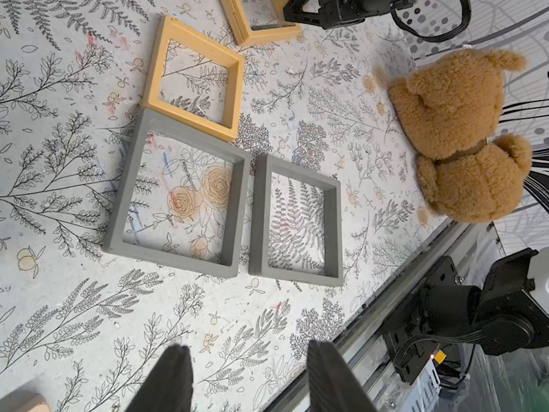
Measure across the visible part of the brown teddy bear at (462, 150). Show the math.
True size: about 24.7 cm
Edges: (455, 51), (467, 221)
Size in the image = sqrt((467 - 455)^2 + (221 - 51)^2) = 170 px
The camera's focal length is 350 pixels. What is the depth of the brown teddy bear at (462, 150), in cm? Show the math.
Depth = focal length * true size / size in the image = 350 * 24.7 / 170 = 50.9 cm
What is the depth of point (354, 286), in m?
0.41
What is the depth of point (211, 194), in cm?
33.0
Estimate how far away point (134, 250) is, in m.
0.26
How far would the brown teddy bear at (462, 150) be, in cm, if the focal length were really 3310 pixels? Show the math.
Depth = focal length * true size / size in the image = 3310 * 24.7 / 170 = 480.9 cm
